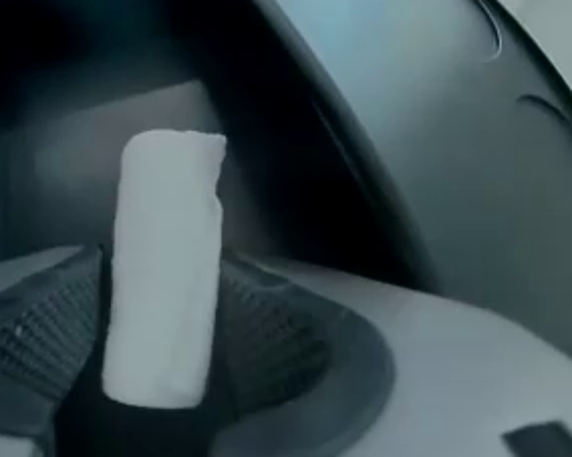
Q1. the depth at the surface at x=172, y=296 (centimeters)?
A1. about 9.4 cm

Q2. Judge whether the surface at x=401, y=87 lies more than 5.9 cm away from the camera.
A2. yep

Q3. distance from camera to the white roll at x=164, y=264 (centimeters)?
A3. about 9.4 cm

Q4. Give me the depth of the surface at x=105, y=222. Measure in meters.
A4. about 0.117 m

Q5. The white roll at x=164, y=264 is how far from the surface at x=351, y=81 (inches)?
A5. about 3.1 in

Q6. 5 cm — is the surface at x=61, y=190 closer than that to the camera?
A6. nope

